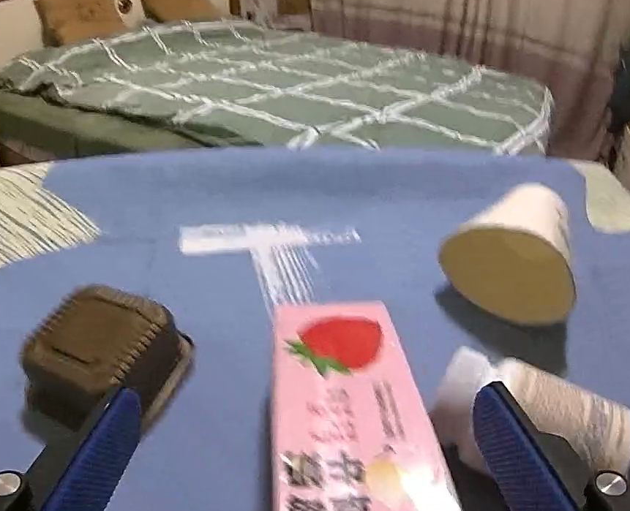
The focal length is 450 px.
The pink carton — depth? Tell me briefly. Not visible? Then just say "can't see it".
It's 11.1 centimetres away.
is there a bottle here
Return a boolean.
true
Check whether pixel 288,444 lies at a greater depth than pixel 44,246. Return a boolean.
false
